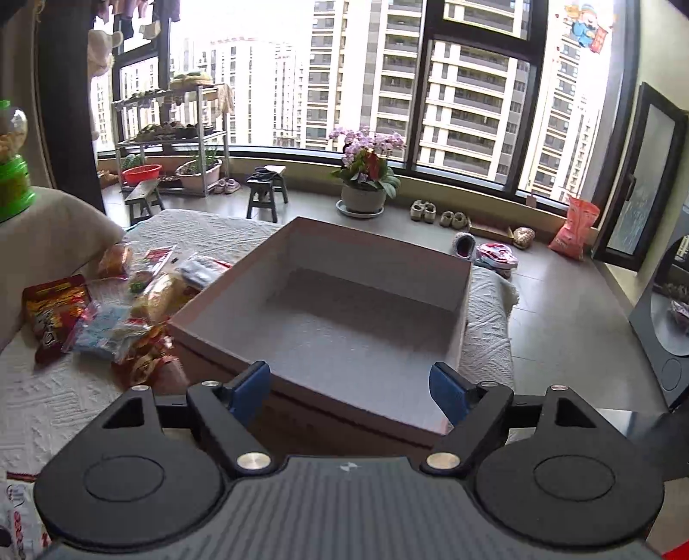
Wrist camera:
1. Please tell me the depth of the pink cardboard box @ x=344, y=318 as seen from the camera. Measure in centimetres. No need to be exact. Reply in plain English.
The depth of the pink cardboard box @ x=344, y=318 is 30cm.
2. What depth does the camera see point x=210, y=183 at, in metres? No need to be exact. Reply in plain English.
The estimated depth of point x=210, y=183 from the camera is 1.92m.
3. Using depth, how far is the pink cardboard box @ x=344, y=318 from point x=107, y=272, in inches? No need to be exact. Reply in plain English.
Straight-line distance, the pink cardboard box @ x=344, y=318 to point x=107, y=272: 12in.
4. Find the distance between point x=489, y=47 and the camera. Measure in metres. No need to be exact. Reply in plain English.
The camera sees point x=489, y=47 at a depth of 1.29m.
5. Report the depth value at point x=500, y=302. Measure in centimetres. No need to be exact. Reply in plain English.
The distance between the lens and point x=500, y=302 is 36cm.
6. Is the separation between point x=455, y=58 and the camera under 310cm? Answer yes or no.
yes
